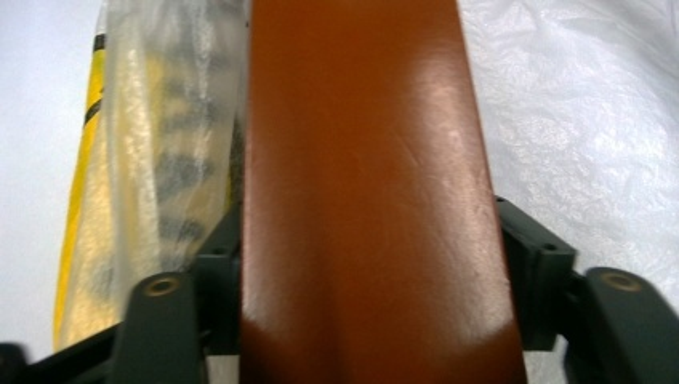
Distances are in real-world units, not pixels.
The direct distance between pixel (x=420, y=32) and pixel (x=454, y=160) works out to 3.1 cm.
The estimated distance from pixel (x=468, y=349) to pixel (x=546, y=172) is 8.8 cm.
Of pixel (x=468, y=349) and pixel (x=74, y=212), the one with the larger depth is pixel (x=74, y=212).
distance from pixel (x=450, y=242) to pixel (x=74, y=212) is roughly 10.0 cm
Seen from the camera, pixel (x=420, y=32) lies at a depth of 7.9 cm.
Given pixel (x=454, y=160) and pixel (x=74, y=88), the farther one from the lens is pixel (x=74, y=88).
